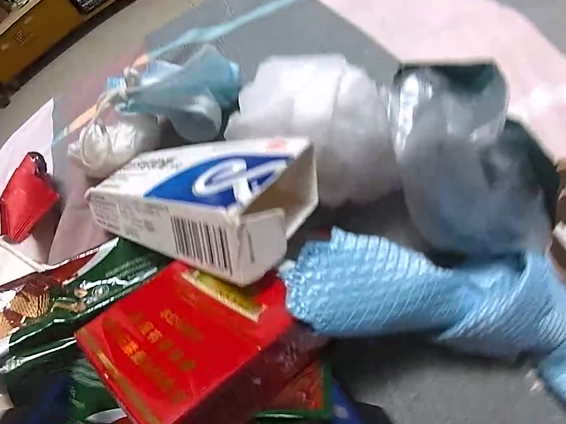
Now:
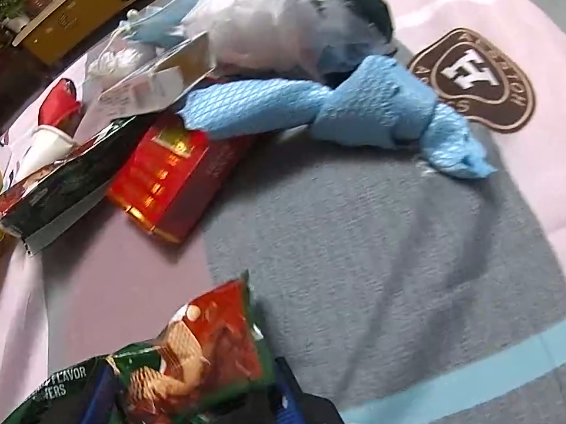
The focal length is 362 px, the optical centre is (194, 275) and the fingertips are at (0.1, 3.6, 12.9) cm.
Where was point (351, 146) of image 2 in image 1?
[464, 354]
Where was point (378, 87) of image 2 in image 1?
[535, 306]
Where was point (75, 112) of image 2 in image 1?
[50, 210]
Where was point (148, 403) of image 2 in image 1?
out of view
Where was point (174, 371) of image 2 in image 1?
out of view
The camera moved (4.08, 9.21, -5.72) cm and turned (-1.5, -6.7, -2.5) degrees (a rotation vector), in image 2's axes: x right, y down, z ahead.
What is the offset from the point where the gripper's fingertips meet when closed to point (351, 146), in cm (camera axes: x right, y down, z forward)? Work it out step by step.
Same point in image 1: (464, 354)
Lens distortion: too large to triangulate
Estimated depth ≈ 15.4 cm
Right of the camera ≈ 7.5 cm
Down from the camera ≈ -6.2 cm
From the fingertips = (right, down, depth) − fingertips = (7.5, -6.2, 15.4) − (0.1, 3.6, 12.9) = (7.4, -9.8, 2.5) cm
Between the fingers? no
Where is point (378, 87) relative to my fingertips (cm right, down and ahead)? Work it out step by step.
Same point in image 1: (535, 306)
Lens distortion: too large to triangulate
Estimated depth ≈ 12.1 cm
Right of the camera ≈ 7.6 cm
Down from the camera ≈ -7.8 cm
From the fingertips = (right, down, depth) − fingertips = (7.6, -7.8, 12.1) − (0.1, 3.6, 12.9) = (7.5, -11.4, -0.8) cm
Between the fingers? no
